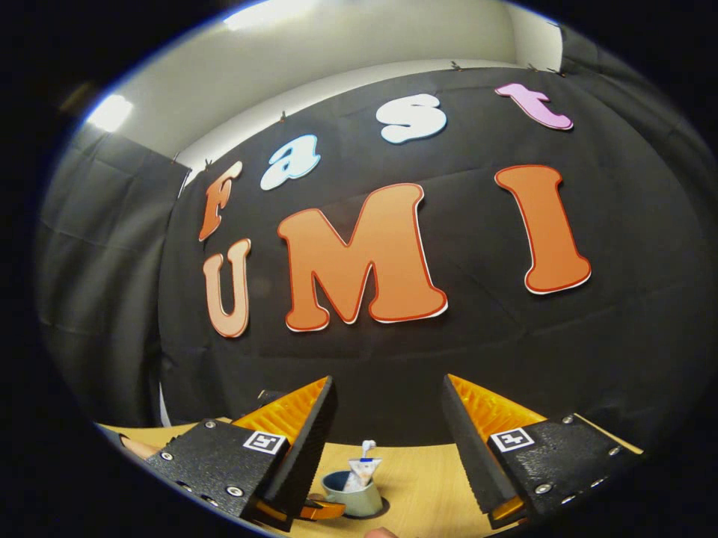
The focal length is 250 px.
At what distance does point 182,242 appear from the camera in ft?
2.756

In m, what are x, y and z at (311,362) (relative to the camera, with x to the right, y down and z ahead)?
(-0.108, 0.228, 0.479)

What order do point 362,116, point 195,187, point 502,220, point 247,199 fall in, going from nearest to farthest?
1. point 502,220
2. point 362,116
3. point 247,199
4. point 195,187

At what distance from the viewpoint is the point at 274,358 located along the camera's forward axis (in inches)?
20.74

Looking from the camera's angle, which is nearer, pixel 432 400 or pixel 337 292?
pixel 432 400

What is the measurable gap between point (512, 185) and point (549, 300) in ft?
0.822

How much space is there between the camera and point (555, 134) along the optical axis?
323mm

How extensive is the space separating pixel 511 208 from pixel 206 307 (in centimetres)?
91.2

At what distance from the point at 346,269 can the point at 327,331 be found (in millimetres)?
148

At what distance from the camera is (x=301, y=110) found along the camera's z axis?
75.7 cm

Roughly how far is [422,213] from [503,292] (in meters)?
0.220

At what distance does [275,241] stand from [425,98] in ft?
2.042

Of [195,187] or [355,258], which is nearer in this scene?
[355,258]

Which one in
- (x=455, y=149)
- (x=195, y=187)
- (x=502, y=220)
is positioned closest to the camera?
(x=502, y=220)

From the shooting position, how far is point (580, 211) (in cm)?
29.2

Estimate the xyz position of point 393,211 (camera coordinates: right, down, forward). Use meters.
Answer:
(0.066, -0.127, 0.453)

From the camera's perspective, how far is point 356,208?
0.496 m

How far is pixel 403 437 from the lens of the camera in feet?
1.226

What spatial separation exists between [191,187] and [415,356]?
1.345 m

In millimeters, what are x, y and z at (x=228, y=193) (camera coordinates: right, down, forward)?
(-505, -323, 778)

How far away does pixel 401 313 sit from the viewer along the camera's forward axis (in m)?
0.407

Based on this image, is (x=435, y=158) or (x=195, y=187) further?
(x=195, y=187)

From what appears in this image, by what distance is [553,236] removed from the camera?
31.4cm
